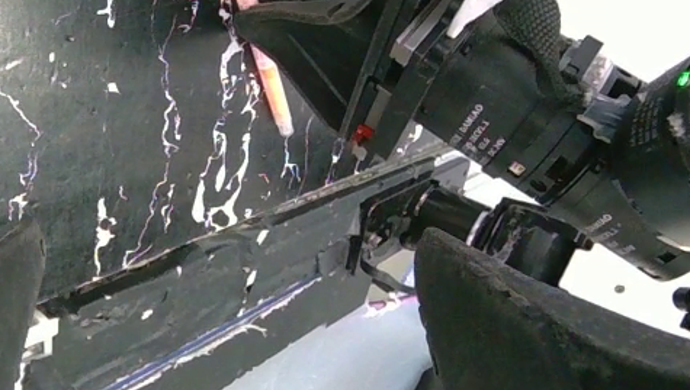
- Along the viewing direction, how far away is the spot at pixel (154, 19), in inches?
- 10.2 in
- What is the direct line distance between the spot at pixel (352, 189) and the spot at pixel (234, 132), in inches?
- 6.5 in
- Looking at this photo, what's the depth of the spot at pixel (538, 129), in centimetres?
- 23.0 cm
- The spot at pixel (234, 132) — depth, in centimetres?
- 33.6 cm
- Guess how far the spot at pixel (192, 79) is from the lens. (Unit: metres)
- 0.293 m
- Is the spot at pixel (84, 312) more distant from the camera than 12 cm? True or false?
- True
